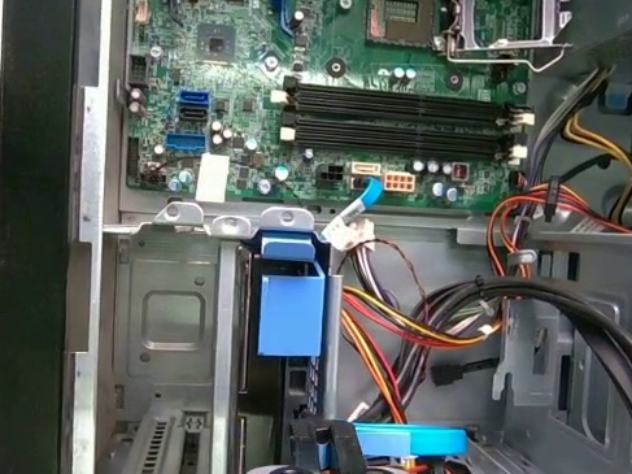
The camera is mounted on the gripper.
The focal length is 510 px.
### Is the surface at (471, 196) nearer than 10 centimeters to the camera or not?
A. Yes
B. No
B

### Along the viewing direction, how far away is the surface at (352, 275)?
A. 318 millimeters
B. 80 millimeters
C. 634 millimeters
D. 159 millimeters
A

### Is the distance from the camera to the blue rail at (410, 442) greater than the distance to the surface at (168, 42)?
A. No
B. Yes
A

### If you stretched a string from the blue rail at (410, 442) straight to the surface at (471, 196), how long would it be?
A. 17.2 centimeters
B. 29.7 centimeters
A

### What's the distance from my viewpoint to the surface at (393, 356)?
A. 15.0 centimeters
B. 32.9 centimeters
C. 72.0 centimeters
B

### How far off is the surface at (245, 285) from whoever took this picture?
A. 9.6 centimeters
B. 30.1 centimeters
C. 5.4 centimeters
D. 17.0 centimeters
D

